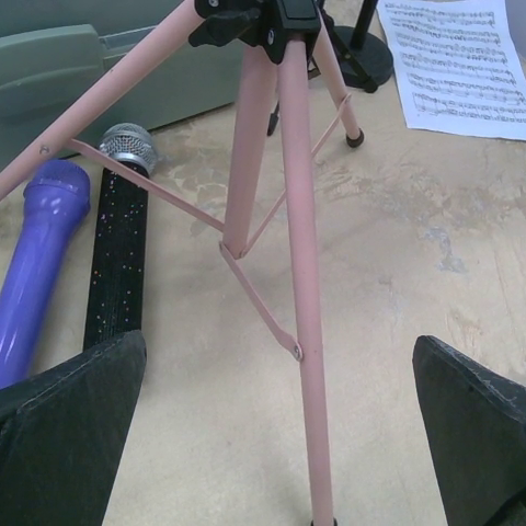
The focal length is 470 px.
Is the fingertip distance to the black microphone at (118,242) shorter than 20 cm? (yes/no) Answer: No
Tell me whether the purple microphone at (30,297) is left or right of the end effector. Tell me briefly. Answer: I'd say left.
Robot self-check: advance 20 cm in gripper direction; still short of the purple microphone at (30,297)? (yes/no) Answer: No
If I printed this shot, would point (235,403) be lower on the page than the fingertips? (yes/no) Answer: Yes.
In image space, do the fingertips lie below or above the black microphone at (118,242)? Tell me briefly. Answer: In the picture, the fingertips are below the black microphone at (118,242).
